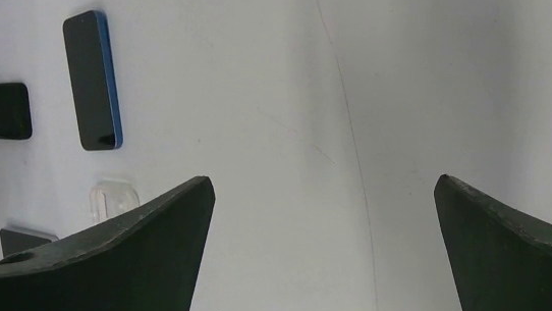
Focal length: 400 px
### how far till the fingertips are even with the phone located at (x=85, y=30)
Approximately 275 millimeters.

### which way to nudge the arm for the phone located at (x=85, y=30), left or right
Left.

